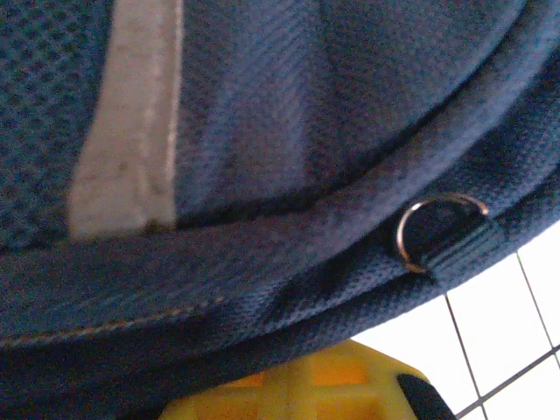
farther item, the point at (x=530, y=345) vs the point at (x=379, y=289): The point at (x=530, y=345).
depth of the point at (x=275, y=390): 59 mm.
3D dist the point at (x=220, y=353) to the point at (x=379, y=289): 35 mm.
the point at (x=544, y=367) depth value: 257 mm.
